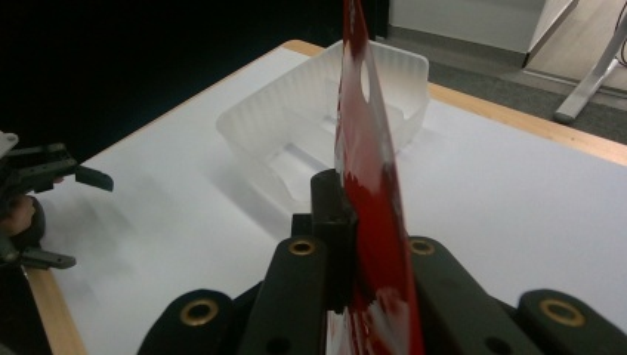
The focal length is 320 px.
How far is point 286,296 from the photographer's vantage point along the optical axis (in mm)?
57

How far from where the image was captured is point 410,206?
1.153 ft

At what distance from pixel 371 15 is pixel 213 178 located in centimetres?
123.5

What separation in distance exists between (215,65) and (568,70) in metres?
1.59

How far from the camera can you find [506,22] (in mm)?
1485

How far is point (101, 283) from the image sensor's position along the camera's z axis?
1.127ft

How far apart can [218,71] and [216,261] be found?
1144 mm

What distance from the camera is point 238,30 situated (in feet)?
4.28

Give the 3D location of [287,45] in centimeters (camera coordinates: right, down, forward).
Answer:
(-5.3, -27.5, 66.9)

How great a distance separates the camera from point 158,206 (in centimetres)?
40.5

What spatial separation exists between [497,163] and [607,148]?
0.14m

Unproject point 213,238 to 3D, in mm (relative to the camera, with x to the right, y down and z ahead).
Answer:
(-112, 69, 361)

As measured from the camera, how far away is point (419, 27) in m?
1.80

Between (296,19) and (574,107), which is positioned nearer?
(574,107)

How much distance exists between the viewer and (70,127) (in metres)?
1.00

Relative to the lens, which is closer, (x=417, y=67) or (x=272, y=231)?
(x=272, y=231)

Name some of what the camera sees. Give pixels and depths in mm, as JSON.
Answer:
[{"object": "container", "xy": [296, 126], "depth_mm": 404}]
